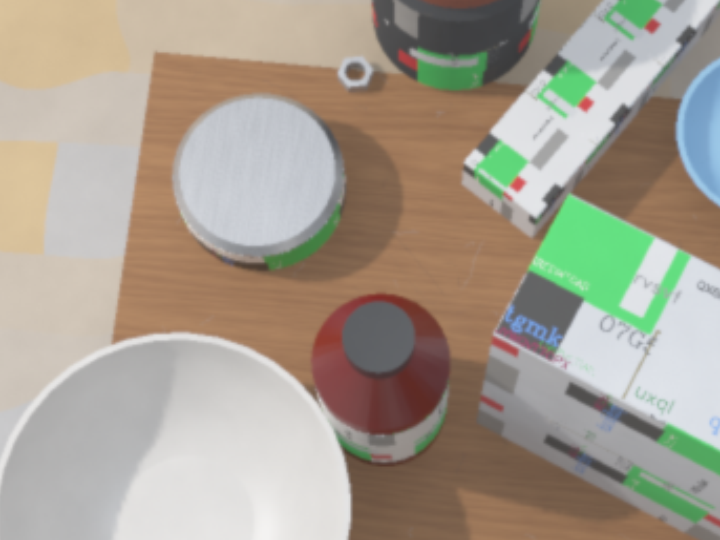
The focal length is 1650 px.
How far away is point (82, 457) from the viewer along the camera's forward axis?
2.611ft

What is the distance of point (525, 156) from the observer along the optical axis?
2.662 ft

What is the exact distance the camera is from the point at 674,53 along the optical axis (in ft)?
2.704

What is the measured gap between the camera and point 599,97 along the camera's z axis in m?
0.819

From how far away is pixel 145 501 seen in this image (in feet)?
2.633

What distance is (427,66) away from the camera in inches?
32.68

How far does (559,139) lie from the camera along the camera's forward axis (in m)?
0.813
